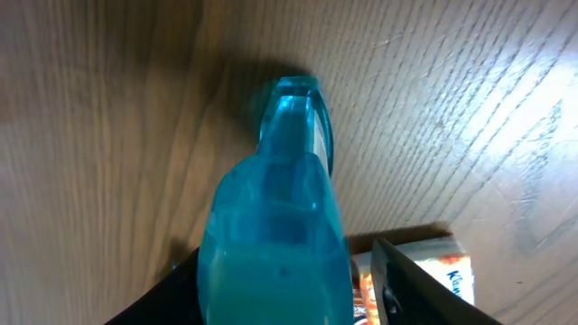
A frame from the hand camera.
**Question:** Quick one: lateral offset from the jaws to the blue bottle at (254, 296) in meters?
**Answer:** 0.007 m left

